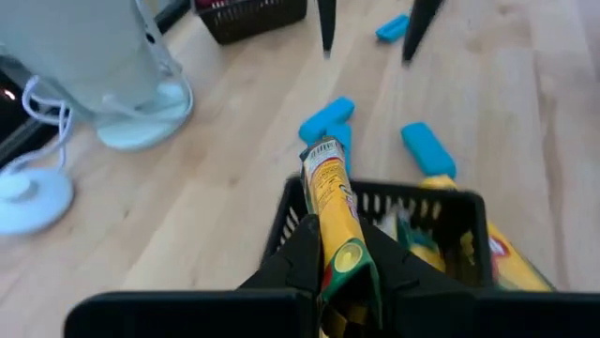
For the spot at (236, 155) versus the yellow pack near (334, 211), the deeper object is the spot at (236, 155).
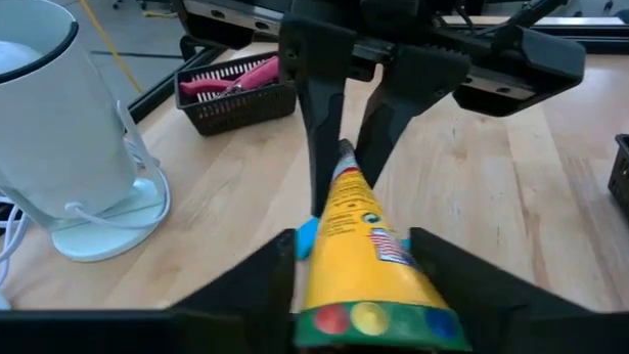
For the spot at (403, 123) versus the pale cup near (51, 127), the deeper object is the pale cup near (51, 127).
